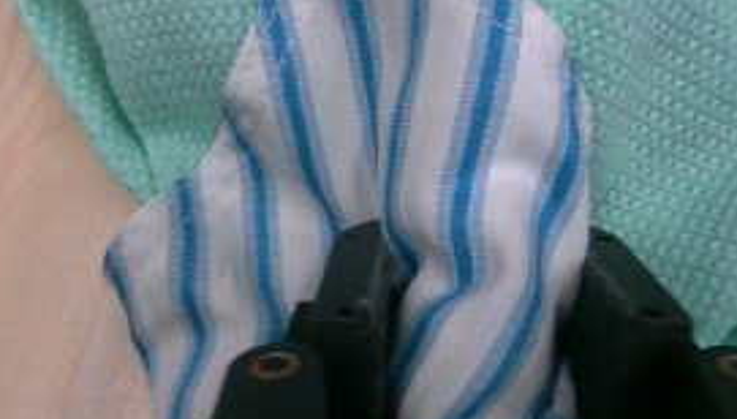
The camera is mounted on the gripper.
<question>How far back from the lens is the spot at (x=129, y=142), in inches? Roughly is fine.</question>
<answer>4 inches from the camera.</answer>
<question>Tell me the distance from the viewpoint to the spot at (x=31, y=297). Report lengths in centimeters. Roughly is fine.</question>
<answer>Approximately 12 centimeters.</answer>
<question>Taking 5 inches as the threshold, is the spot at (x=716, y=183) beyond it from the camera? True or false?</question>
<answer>false</answer>
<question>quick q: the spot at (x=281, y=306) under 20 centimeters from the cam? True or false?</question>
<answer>true</answer>
